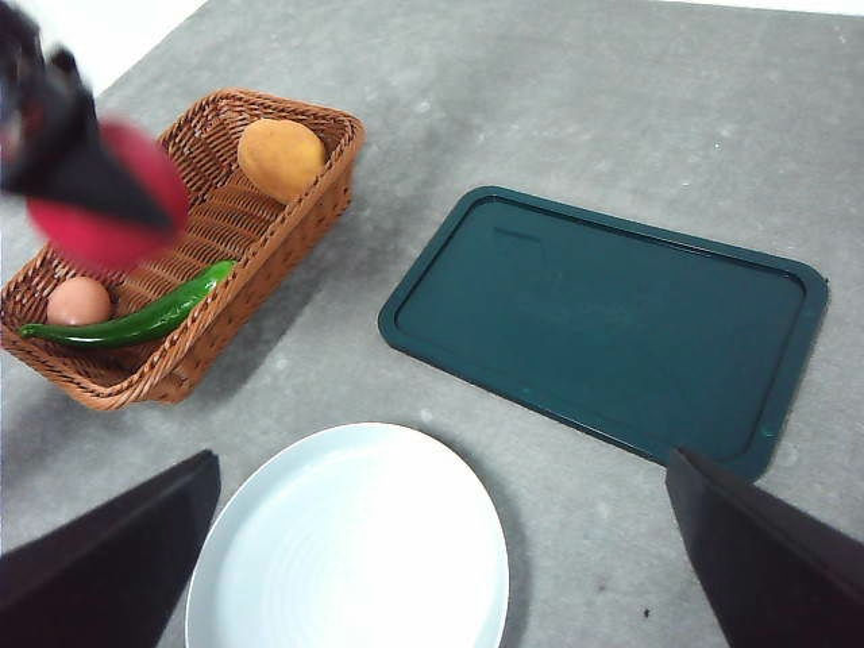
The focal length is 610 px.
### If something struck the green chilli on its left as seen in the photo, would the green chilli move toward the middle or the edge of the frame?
the middle

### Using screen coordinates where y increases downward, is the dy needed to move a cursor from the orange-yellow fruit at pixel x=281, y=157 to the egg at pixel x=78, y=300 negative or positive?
positive

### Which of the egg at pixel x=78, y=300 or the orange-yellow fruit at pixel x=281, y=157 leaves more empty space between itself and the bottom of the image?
the orange-yellow fruit

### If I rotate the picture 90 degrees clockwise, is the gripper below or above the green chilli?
below

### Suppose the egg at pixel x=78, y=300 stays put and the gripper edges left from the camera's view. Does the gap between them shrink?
yes

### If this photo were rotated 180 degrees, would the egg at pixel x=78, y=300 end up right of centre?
yes

